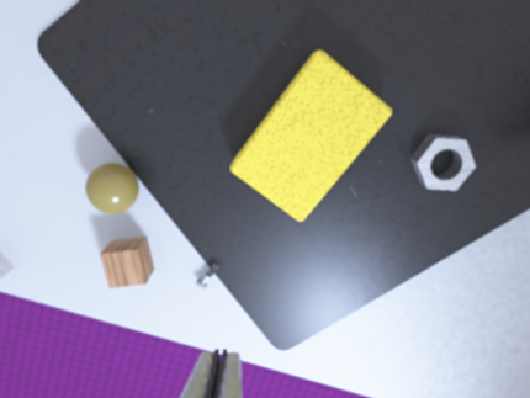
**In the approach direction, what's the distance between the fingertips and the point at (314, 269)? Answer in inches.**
Approximately 11.3 inches.

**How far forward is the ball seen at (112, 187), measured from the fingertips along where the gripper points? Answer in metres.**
Around 0.251 metres forward.

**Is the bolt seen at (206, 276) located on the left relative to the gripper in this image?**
yes

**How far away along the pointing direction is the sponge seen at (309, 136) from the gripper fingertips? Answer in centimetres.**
About 25.6 centimetres.

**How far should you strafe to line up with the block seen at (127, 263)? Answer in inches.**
About 4.1 inches left, I think.

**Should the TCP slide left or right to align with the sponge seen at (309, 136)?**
Right, as far as I can tell.

